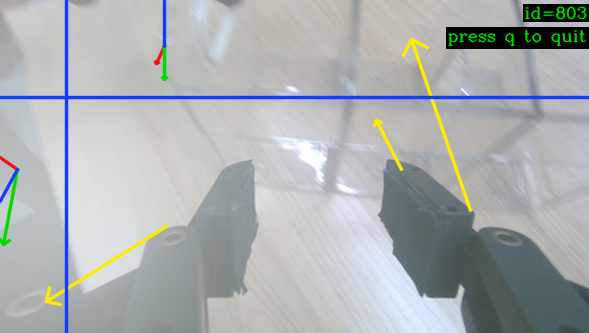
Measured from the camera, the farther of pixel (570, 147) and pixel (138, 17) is pixel (138, 17).
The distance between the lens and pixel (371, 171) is 252 millimeters.
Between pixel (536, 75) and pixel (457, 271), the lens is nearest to pixel (457, 271).
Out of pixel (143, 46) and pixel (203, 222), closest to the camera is pixel (203, 222).
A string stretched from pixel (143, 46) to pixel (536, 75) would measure 401 millimeters.
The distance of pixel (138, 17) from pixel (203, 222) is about 366 millimeters.
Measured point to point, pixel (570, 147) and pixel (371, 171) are 172 millimeters apart.
